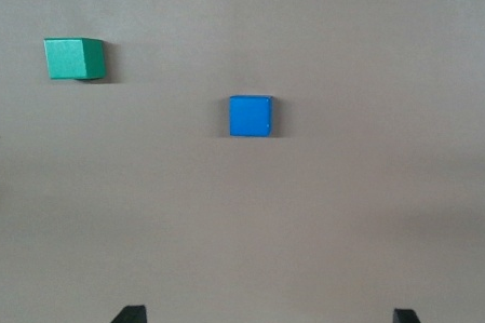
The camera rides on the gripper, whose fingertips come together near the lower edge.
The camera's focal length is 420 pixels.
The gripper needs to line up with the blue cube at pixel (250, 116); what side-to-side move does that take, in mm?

52 left

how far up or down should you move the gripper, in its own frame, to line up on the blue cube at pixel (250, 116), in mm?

80 up

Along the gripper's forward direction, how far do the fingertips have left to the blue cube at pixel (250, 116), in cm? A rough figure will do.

38

